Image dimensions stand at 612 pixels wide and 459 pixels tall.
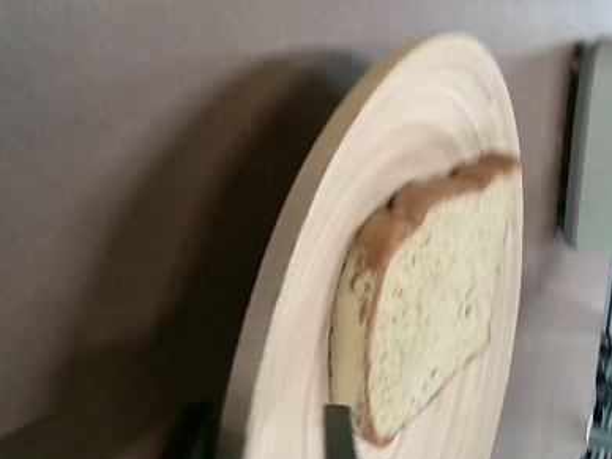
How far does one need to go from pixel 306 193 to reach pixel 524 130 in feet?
1.428

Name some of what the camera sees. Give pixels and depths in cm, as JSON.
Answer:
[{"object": "plate", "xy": [428, 114], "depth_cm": 25.5}, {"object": "bread", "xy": [428, 305], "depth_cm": 27.3}]

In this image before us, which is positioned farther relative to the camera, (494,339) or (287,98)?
(494,339)

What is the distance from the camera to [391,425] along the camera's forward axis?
10.37 inches

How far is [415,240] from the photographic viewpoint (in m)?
0.248

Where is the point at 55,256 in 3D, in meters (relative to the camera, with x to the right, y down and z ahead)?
(-0.063, 0.007, 0.154)

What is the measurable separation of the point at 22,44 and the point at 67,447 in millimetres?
104

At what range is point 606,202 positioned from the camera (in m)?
0.683

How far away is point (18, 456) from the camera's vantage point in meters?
0.152

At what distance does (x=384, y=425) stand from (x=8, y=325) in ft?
0.537

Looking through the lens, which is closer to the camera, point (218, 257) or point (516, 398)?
point (218, 257)

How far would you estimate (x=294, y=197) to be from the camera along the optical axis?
16.3cm

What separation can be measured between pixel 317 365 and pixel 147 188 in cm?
10.0

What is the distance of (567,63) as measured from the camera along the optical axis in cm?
66.0

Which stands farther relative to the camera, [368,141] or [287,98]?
[287,98]

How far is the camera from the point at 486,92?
0.291m

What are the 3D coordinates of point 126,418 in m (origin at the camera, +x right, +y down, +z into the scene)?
(-0.053, 0.056, 0.181)

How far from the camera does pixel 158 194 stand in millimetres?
181
